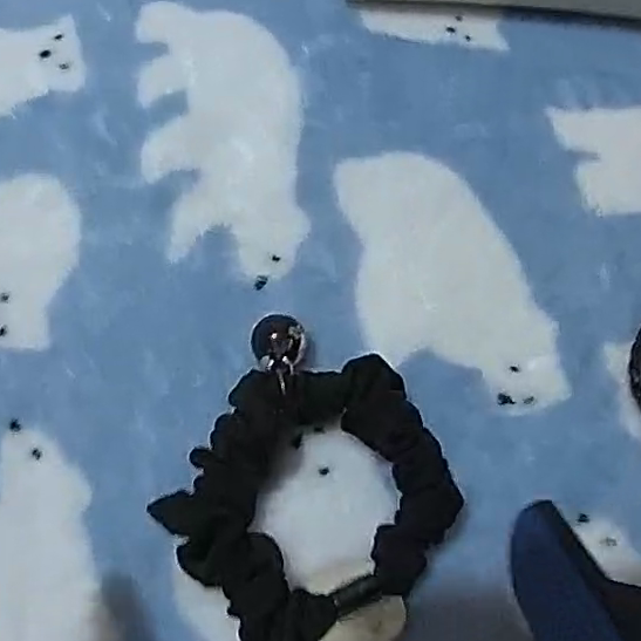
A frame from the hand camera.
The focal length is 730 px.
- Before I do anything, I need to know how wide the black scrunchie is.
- Approximately 6 cm.
